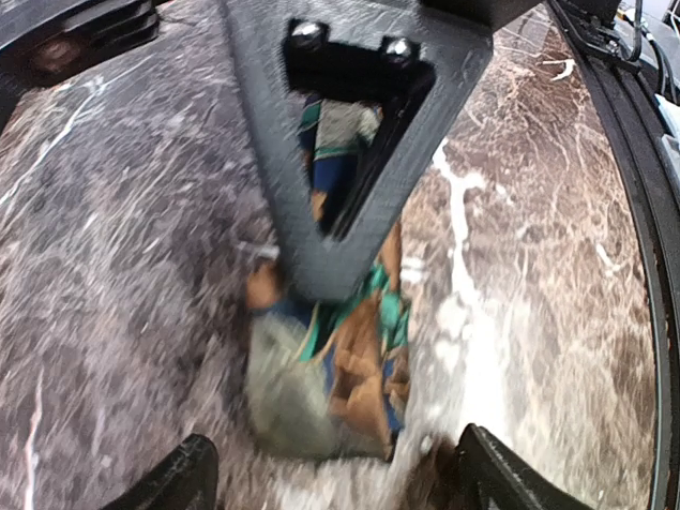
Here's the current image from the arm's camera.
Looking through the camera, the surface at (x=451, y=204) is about 147 millimetres away.
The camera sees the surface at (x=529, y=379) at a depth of 111 millimetres.
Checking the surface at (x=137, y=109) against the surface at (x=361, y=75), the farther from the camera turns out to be the surface at (x=137, y=109).
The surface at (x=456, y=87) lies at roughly 77 millimetres from the camera.
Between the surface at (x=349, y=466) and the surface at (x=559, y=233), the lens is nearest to the surface at (x=349, y=466).
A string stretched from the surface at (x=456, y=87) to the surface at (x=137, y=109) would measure 185 millimetres.
